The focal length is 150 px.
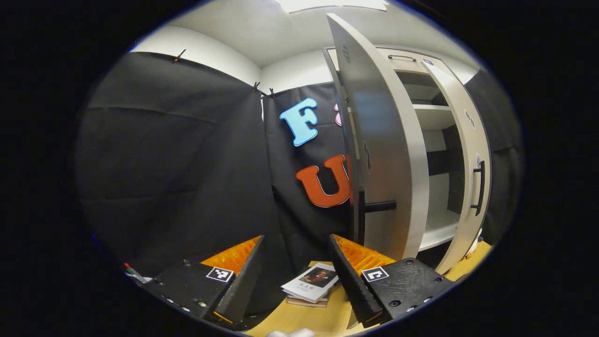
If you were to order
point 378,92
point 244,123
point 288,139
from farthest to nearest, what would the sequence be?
point 288,139 → point 244,123 → point 378,92

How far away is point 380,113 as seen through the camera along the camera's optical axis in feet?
0.65

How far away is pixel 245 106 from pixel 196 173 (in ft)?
1.85

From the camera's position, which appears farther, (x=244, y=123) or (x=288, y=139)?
(x=288, y=139)

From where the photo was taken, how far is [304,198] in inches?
38.26

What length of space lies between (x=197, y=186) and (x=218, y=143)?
26.3 cm

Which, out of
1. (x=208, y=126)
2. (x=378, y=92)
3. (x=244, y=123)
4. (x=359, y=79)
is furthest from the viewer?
(x=244, y=123)

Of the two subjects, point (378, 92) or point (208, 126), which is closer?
point (378, 92)

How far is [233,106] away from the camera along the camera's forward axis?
73.6cm

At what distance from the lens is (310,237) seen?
0.96 meters

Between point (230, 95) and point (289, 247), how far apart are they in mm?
1261

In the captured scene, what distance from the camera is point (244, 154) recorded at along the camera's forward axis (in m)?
0.80

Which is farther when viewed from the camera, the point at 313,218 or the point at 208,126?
the point at 313,218

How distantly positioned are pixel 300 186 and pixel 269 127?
0.52 m

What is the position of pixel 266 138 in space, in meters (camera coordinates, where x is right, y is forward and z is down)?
(-0.229, 1.009, -0.254)

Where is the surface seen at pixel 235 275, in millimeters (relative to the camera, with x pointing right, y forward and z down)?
(-41, 65, 76)

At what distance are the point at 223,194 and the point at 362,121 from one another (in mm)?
666

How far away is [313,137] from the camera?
3.121ft

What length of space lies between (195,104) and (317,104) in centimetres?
77.0

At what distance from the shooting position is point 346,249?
10.7 cm

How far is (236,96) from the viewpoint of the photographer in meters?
0.75

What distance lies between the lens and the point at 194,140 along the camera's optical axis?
53.1 centimetres

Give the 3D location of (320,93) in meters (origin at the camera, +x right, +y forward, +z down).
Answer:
(0.151, 0.927, -0.625)
